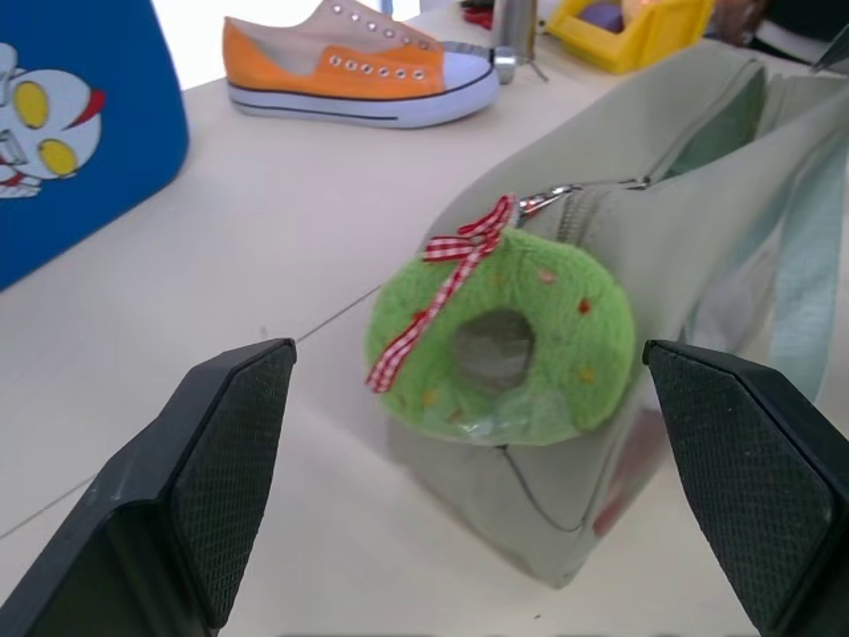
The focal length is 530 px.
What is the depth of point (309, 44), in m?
0.510
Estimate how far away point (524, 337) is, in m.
0.133
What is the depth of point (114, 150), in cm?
37.4
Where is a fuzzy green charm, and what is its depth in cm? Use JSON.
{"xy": [576, 311], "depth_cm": 12.4}
